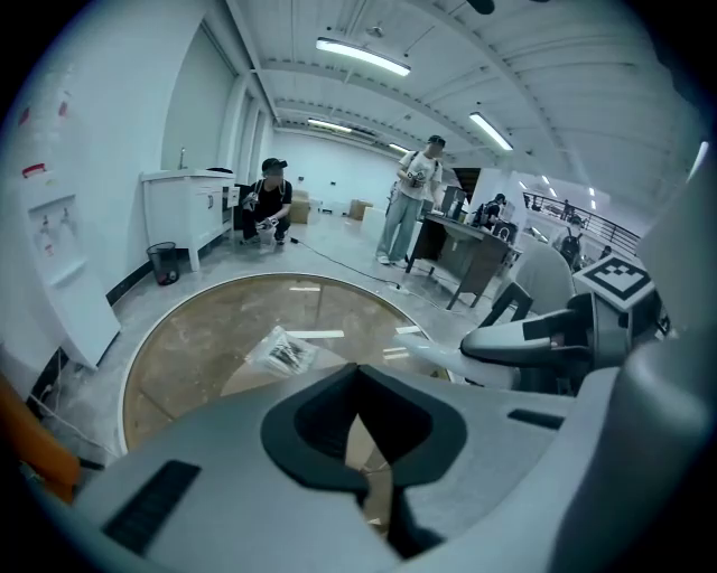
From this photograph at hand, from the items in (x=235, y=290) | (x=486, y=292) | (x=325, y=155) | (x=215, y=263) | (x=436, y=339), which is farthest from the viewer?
(x=325, y=155)

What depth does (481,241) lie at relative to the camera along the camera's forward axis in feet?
3.811

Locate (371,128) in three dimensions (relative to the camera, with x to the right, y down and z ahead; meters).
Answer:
(0.431, -4.202, 3.627)

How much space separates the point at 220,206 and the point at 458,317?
2579mm

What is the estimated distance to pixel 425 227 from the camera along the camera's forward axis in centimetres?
180.3

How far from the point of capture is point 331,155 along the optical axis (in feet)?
15.548

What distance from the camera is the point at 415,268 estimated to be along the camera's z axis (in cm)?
235.6

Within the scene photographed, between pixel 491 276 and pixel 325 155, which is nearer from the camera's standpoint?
pixel 491 276

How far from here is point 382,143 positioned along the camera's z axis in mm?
4706

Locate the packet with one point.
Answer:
[282, 353]

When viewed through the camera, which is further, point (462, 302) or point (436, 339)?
point (462, 302)

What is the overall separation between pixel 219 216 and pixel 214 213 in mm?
112

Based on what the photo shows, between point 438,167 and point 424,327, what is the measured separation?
1803 mm

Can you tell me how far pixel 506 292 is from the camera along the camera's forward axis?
39.8 cm

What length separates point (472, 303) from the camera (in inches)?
63.55

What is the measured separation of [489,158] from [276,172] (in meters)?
5.213

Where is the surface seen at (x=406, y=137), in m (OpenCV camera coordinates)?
(1.464, -4.240, 3.902)

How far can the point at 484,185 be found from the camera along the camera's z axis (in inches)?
152.76
